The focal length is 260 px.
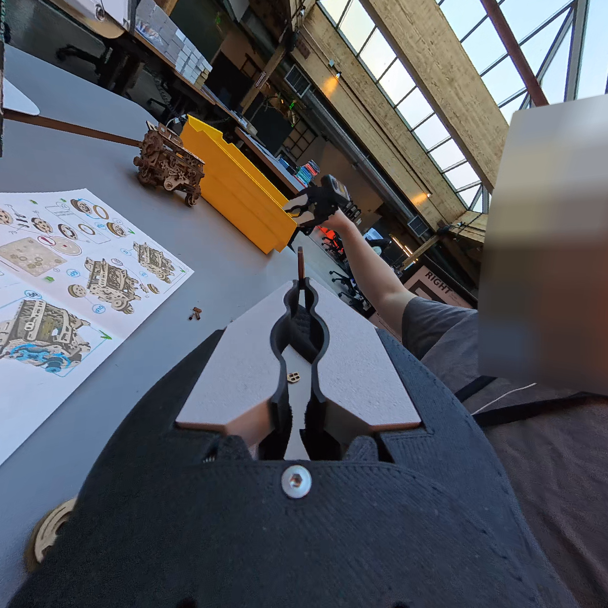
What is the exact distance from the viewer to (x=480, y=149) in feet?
12.541

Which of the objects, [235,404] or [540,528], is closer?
[235,404]

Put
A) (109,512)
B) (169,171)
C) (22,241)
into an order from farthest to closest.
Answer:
(169,171), (22,241), (109,512)

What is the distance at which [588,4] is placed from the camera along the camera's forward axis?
331.3 centimetres

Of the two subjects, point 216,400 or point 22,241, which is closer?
point 216,400

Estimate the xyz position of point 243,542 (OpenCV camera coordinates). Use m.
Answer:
(-0.010, 0.040, 0.043)

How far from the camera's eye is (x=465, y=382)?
0.360m

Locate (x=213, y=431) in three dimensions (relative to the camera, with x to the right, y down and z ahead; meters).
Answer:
(-0.023, 0.032, 0.064)

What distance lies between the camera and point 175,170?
0.399 meters

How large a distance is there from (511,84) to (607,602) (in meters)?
6.487

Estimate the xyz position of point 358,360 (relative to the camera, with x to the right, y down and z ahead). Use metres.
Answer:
(0.018, 0.018, 0.082)

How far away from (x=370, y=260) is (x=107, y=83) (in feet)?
10.521

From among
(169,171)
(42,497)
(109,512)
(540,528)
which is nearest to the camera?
(109,512)

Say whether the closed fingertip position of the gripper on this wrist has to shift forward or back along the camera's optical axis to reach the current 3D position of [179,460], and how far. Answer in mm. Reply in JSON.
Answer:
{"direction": "back", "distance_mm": 96}

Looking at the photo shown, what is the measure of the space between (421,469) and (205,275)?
341 millimetres

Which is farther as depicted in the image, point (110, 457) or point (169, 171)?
point (169, 171)

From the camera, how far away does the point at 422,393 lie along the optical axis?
72 mm

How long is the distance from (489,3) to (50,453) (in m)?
5.338

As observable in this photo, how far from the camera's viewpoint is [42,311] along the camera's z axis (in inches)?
6.53

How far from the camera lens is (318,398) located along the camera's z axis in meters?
0.070

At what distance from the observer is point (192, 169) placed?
40.9 centimetres

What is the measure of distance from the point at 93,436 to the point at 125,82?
355.3cm

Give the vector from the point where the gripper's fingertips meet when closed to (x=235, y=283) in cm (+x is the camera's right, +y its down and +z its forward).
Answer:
(-10.6, -1.8, 24.1)

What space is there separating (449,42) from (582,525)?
5019mm

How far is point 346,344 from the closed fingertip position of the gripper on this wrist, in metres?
0.072

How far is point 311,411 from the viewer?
301 millimetres

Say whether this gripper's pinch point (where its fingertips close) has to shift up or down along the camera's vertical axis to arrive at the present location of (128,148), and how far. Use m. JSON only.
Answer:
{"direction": "up", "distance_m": 0.250}
